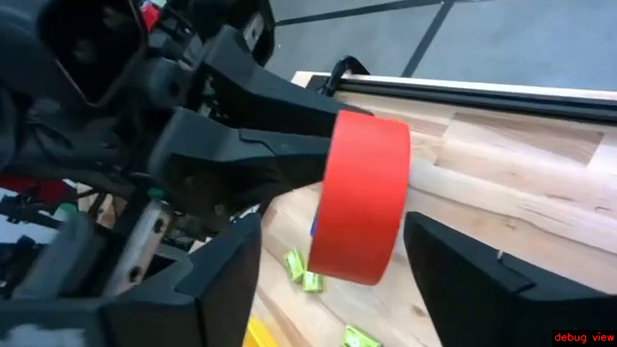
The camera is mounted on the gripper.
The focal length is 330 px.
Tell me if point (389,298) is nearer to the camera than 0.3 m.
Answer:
nope
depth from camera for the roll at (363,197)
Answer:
0.104 m
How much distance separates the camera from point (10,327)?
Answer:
0.033 m
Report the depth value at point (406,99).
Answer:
0.549 m
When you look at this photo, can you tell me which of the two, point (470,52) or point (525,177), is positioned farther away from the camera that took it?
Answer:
point (470,52)
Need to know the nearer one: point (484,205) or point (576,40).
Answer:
point (484,205)
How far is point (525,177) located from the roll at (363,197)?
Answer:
0.366 m
